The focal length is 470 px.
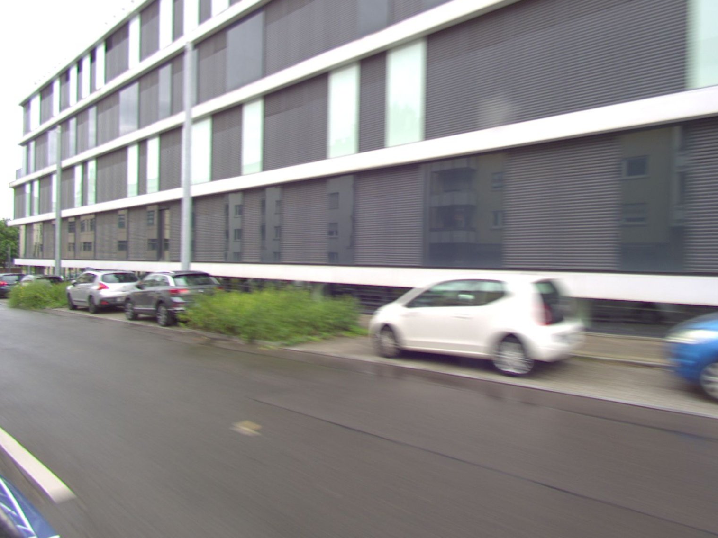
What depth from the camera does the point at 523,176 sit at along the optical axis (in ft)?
38.0

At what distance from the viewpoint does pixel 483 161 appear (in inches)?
489

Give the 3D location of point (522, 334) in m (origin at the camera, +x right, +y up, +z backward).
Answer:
(2.30, -0.89, -6.55)

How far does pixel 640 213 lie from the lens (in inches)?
382

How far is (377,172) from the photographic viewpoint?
14.9 metres

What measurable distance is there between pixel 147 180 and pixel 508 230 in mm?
21910

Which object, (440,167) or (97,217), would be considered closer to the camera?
(440,167)

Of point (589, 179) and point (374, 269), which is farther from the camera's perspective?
point (374, 269)

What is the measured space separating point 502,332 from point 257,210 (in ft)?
48.1

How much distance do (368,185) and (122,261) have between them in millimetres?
20237

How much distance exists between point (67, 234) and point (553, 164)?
36591 millimetres

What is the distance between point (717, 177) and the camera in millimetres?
8769

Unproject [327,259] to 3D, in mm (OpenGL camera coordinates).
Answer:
(-1067, 318, -16552)

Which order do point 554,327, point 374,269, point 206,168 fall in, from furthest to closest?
point 206,168, point 374,269, point 554,327

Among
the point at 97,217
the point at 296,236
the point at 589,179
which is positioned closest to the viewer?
the point at 589,179

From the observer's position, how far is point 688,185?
29.8ft

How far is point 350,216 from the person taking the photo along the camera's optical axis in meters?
15.8

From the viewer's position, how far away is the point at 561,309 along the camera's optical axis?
6.74m

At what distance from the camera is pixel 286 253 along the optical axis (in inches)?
717

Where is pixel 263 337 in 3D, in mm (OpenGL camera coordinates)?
(-2029, -1438, -10342)

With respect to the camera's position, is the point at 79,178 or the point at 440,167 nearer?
the point at 440,167

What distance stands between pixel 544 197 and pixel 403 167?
179 inches

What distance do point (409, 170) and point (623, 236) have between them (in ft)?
20.6
